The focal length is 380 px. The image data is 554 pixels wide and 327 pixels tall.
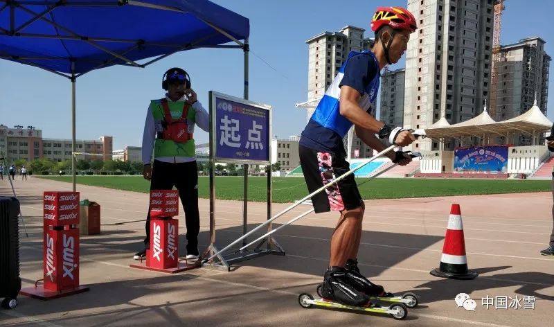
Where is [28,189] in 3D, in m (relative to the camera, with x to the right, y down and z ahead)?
(-16.26, 1.70, 24.66)

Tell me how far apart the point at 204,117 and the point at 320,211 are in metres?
2.56

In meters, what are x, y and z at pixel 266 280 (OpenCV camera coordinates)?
(-0.11, 1.30, 4.20)

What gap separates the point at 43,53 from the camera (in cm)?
714

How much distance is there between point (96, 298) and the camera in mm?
3447

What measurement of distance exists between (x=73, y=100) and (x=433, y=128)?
71.7 metres

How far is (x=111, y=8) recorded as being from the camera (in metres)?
5.39

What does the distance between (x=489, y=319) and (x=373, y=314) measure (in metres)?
0.95

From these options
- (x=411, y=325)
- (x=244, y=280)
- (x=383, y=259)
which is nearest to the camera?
(x=411, y=325)

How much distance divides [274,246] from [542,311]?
3.37m

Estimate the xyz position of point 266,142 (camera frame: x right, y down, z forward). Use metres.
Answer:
(-0.16, -0.32, 5.69)

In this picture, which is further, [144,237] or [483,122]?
[483,122]

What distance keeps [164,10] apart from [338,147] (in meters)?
3.44

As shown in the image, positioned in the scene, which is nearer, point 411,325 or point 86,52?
point 411,325

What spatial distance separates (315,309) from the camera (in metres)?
3.28

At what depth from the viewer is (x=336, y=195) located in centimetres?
320

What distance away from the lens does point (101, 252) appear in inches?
220

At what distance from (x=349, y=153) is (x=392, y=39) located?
6.98 m

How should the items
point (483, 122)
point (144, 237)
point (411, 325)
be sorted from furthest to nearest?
point (483, 122), point (144, 237), point (411, 325)

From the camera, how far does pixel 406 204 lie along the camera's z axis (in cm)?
1493

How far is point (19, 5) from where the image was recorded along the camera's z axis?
4770mm

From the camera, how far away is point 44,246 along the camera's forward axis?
352 cm

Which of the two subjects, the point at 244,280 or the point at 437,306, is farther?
the point at 244,280
